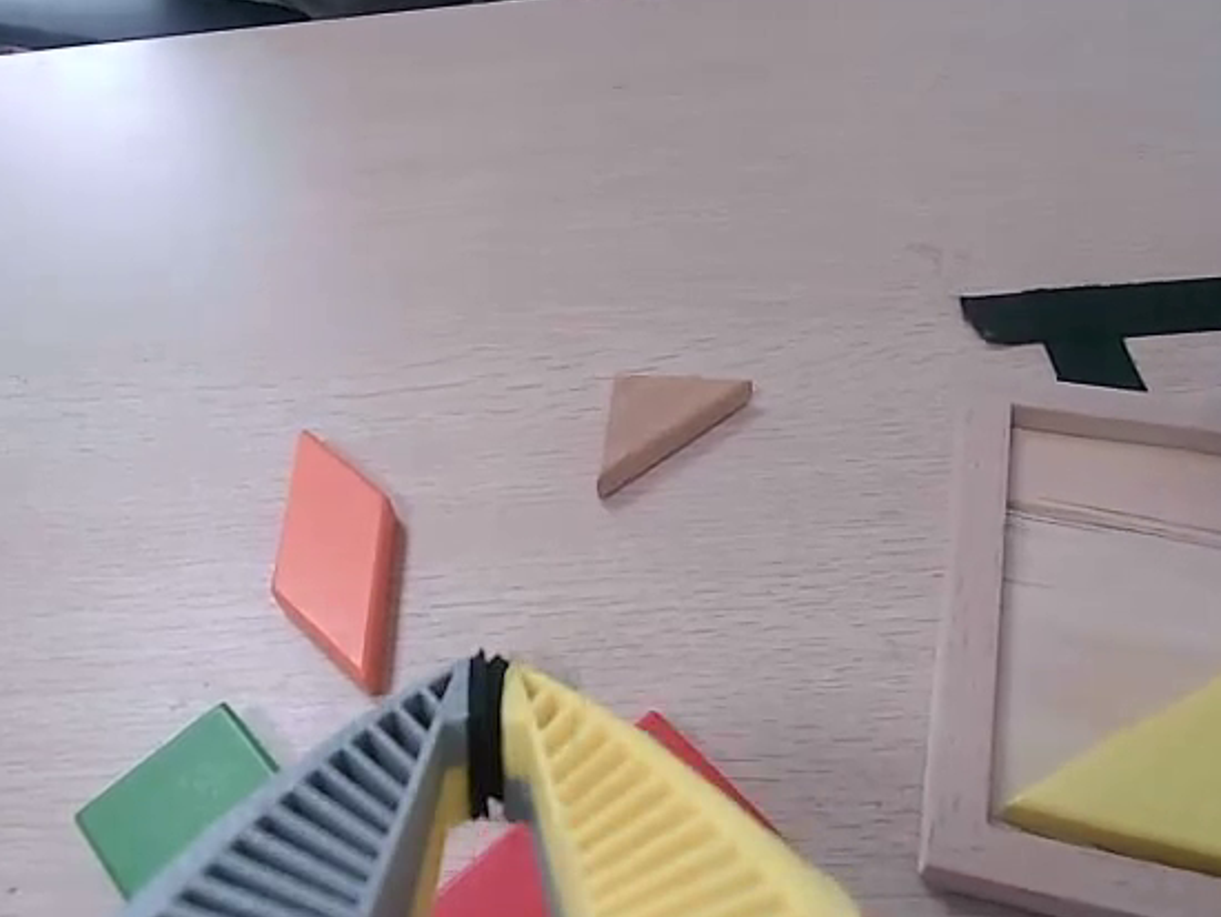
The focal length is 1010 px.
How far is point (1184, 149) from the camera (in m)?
0.285
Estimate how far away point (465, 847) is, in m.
0.196
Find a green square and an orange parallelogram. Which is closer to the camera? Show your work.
Green square: pixel (176, 798), depth ≈ 20.1 cm
Orange parallelogram: pixel (338, 558), depth ≈ 22.9 cm
Comparison: 20.1 < 22.9
Closer: green square
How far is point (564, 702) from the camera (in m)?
0.121
